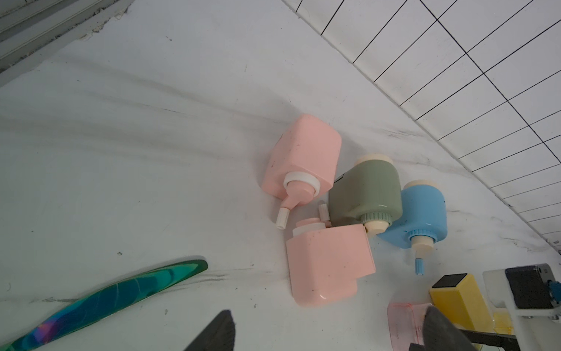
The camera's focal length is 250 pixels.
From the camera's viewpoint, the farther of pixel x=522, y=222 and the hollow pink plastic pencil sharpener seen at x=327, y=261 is pixel x=522, y=222.
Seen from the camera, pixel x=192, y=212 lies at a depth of 24.5 centimeters.
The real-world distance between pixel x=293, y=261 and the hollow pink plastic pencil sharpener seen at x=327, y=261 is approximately 3.7 centimeters.
